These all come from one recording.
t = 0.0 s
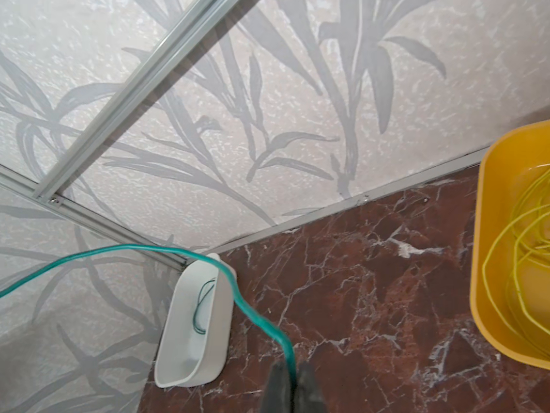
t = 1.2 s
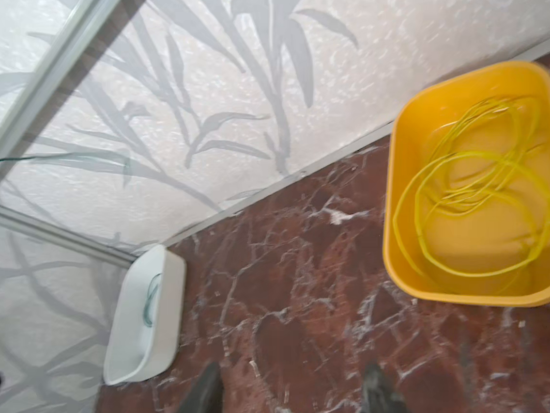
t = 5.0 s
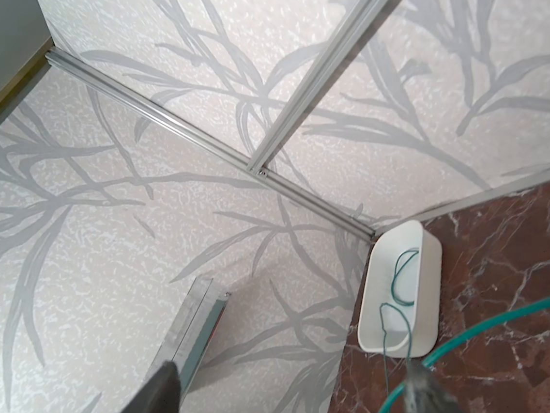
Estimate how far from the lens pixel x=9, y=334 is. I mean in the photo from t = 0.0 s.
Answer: Maybe 28.4 inches.
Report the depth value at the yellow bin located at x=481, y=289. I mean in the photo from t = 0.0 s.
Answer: 13.1 inches or so.
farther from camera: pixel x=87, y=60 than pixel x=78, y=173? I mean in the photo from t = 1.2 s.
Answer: No
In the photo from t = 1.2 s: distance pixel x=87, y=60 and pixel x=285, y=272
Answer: Estimated: 16.4 inches.
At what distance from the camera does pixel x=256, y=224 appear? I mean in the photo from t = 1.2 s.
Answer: It's roughly 25.1 inches from the lens.
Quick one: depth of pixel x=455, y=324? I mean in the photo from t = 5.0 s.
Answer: Estimated at 21.4 inches.
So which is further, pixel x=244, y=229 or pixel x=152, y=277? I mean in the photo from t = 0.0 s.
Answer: Looks like pixel x=152, y=277.
